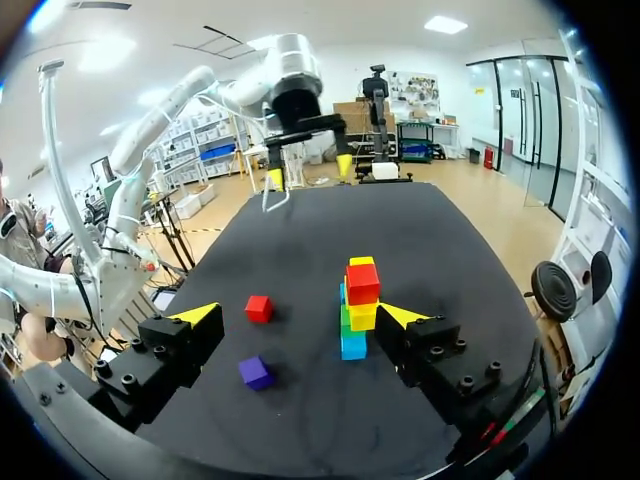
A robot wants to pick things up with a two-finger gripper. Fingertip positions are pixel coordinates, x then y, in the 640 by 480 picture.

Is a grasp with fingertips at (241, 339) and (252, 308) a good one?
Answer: No

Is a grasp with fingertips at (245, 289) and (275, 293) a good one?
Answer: No

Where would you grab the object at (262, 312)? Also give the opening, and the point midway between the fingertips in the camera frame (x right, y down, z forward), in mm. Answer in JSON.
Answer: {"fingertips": [[241, 312], [282, 311]], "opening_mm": 69, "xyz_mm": [-71, 125, 309]}

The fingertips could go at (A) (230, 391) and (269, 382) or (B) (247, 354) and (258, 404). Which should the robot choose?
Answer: B

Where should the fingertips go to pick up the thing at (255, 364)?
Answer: [[240, 382], [277, 368]]

